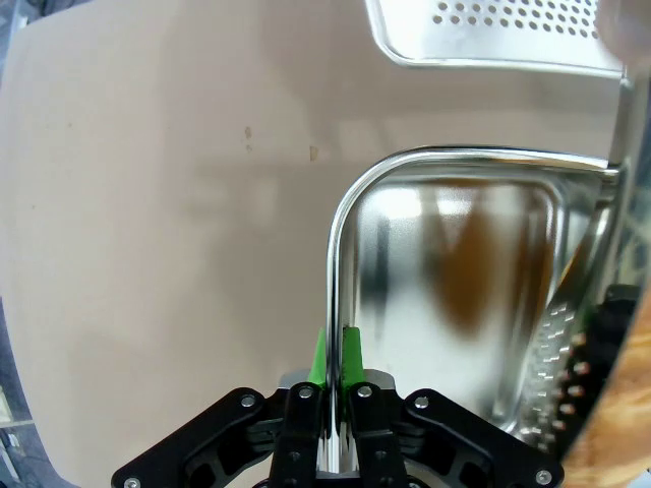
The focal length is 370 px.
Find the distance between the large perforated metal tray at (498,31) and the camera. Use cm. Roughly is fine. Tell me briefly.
Looks like 29 centimeters.

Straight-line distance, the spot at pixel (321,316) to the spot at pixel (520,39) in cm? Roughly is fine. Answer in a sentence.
They're about 33 centimeters apart.

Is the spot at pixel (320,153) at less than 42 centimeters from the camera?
Yes

